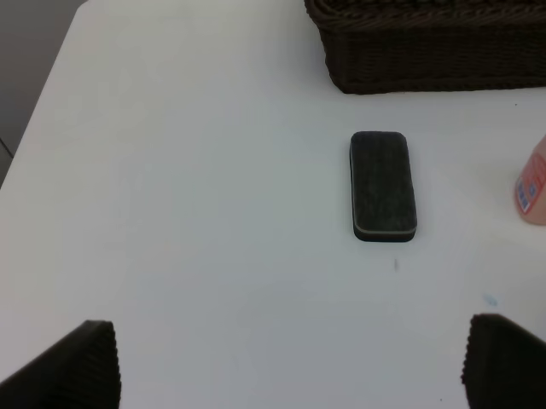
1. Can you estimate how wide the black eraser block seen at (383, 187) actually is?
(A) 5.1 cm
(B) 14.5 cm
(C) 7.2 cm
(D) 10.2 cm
(A)
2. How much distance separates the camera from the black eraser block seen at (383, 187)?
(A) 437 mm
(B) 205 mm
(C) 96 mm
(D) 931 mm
(A)
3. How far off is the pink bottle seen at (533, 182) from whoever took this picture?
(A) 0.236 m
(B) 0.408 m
(B)
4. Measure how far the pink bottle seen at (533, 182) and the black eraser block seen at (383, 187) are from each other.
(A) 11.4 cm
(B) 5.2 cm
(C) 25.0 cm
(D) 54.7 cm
(A)
